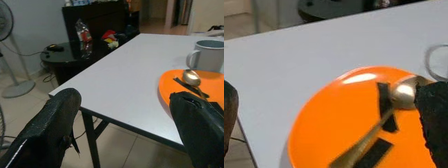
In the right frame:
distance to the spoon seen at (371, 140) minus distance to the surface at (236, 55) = -191 mm
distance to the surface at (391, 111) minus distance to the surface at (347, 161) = 55 mm
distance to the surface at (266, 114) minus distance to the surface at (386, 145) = 55 mm
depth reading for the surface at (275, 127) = 323 mm
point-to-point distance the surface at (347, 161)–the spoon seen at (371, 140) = 38 mm
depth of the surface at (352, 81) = 372 mm
